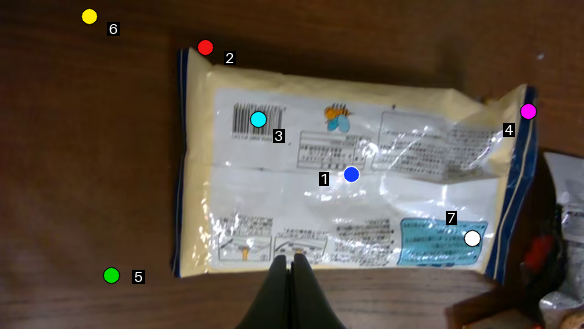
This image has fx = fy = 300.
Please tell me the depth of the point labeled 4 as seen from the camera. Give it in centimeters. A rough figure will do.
18 centimeters
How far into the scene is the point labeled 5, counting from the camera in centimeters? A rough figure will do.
19 centimeters
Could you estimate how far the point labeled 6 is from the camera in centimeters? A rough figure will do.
17 centimeters
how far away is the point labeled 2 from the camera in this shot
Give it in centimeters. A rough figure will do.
18 centimeters
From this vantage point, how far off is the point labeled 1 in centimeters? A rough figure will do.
17 centimeters
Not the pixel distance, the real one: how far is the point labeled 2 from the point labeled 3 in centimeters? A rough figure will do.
6 centimeters
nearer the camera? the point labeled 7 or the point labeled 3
the point labeled 3
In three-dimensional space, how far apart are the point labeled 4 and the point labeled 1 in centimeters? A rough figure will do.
12 centimeters
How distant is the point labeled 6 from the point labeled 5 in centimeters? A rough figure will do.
16 centimeters
